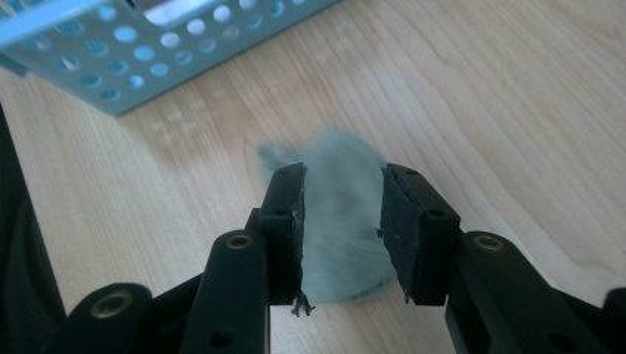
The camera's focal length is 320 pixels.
<question>Please tell me whether pixel column 393, row 87 or the basket @ column 111, row 50 is farther from the camera. Answer in a sentence. Write "null" for anything that's not in the picture.</question>
<answer>It's pixel column 393, row 87.</answer>
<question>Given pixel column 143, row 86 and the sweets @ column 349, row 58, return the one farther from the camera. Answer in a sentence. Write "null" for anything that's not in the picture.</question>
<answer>null</answer>
